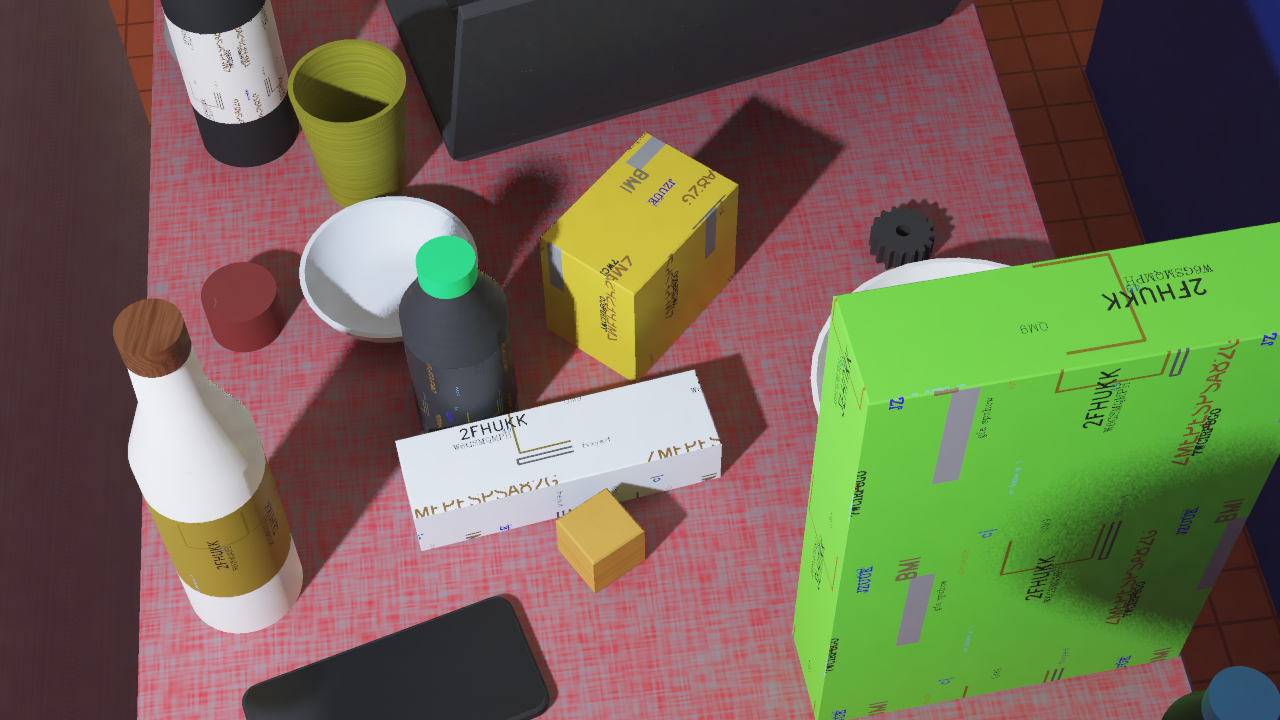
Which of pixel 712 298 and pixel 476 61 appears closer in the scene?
pixel 476 61

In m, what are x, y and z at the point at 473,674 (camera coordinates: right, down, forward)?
(-0.084, 0.159, 0.966)

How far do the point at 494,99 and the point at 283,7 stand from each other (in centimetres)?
23.4

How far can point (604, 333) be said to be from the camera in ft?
3.465

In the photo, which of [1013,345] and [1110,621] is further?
[1110,621]

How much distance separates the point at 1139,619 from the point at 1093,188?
1.175 metres

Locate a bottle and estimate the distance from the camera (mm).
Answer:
(205, 478), 872 mm

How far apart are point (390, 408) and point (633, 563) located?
0.558 feet

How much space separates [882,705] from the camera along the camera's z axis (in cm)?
95.1

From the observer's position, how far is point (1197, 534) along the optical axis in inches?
33.93

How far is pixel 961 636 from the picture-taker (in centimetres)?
90.2

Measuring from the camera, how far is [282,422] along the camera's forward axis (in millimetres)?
1063

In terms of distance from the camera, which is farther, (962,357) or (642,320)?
(642,320)

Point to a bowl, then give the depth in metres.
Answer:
[371, 262], 1.121 metres

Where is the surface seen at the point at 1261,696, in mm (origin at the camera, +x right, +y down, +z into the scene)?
(260, 141, 798)

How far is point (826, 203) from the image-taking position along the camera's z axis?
1148 mm

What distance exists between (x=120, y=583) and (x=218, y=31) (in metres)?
0.702

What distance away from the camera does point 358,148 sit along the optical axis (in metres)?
1.090

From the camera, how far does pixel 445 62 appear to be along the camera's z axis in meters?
1.200
